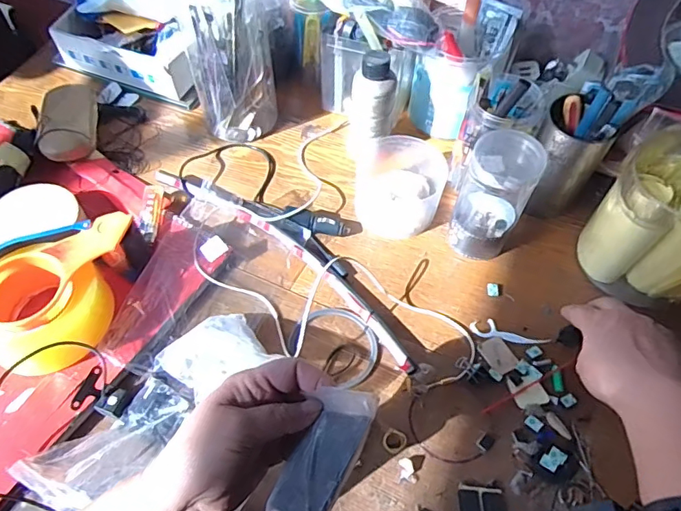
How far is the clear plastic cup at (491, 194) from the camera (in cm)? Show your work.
Edge pixels: (522, 132), (461, 255)
True span ~ 13.9 cm
Span in pixels = sqrt((522 - 461)**2 + (255 - 132)**2) = 137 px
Focal length ~ 490 px
Distance = focal length * true span / span in pixels = 490 * 13.9 / 137 = 49.7 cm
